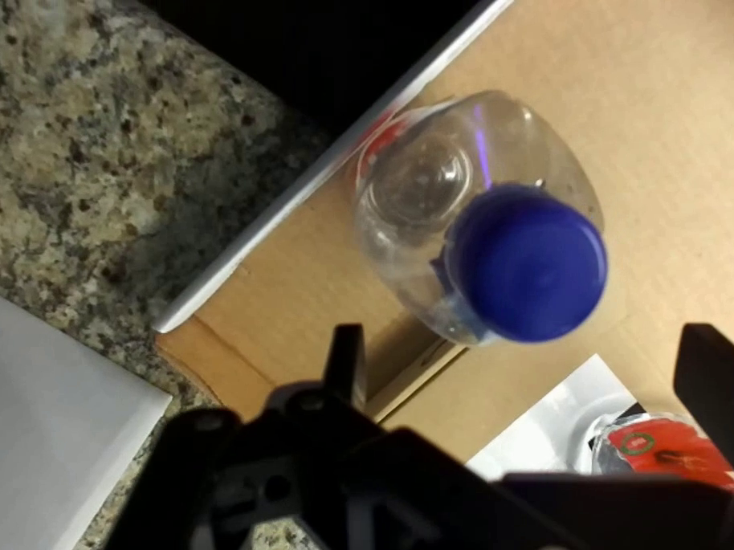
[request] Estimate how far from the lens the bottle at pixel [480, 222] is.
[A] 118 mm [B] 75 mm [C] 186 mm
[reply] [A]
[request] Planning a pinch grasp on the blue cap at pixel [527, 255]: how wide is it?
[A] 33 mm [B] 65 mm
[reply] [A]
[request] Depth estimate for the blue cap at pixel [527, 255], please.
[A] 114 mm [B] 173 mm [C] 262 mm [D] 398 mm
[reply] [A]
